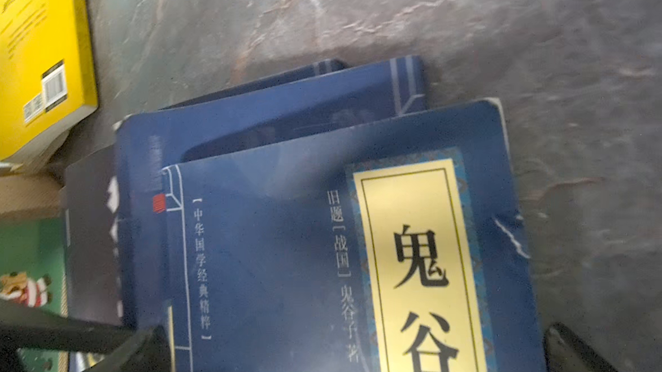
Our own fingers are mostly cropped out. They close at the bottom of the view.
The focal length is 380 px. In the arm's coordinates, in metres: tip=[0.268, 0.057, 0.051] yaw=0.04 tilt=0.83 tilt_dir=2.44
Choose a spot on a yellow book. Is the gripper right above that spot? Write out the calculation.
Yellow book: at (47, 96)
Where the gripper would land: (441, 304)
Error right in the image ~ -0.391 m
Error up in the image ~ 0.102 m
Image right, in the arm's axes = (cos(yaw), sin(yaw)) = (cos(0.04), sin(0.04)) = (0.999, 0.040)
Image up, in the arm's axes = (-sin(yaw), cos(yaw)) = (-0.040, 0.999)
Move = error right * image right + error up * image up = -0.391 * (0.999, 0.040) + 0.102 * (-0.040, 0.999) = (-0.395, 0.086) m
Goal = tip + move = (0.268, 0.057) + (-0.395, 0.086) = (-0.127, 0.143) m
Distance to move = sqrt((-0.395)**2 + 0.086**2) = 0.404 m
Lined up (within 0.02 m)? 0.404 >= 0.02, so no
